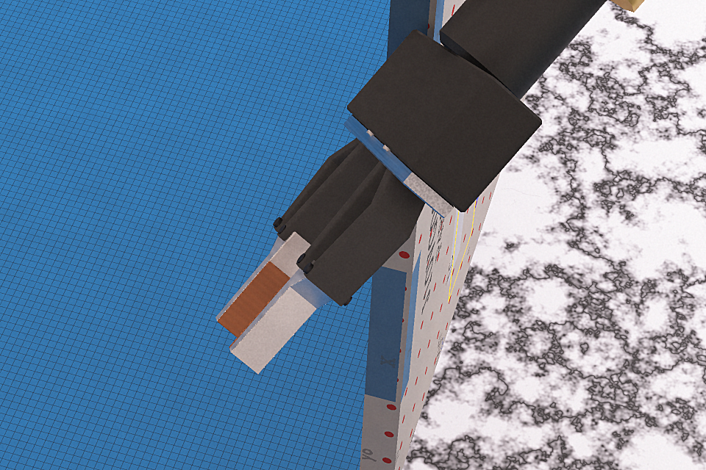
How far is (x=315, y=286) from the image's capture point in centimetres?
79.9

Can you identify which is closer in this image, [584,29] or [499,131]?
[499,131]

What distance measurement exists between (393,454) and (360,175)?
0.341 meters

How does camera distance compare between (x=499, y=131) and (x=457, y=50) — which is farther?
(x=457, y=50)

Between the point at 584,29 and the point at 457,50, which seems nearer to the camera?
the point at 457,50

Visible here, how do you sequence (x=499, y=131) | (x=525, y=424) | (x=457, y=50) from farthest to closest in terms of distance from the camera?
(x=525, y=424) → (x=457, y=50) → (x=499, y=131)

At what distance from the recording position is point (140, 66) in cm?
260.0

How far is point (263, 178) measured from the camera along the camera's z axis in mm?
2495

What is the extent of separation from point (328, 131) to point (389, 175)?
175.4cm

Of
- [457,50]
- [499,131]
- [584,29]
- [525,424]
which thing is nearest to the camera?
[499,131]

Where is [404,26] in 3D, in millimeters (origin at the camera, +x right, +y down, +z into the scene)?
(22, -89, 897)

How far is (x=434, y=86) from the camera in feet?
2.653

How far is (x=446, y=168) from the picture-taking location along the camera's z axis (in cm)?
76.1

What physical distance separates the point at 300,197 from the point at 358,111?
43 mm

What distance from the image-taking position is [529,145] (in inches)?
53.72

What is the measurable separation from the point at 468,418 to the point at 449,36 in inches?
17.93

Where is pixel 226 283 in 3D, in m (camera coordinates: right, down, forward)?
(-0.145, 0.056, 2.395)

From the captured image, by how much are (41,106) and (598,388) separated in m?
1.430

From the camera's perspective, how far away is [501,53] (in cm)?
80.8

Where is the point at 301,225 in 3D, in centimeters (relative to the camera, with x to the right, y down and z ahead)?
(-2.1, -0.4, 85.3)

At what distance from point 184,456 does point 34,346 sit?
0.730 feet

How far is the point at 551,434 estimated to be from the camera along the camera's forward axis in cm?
122.6

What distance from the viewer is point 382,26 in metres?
2.657
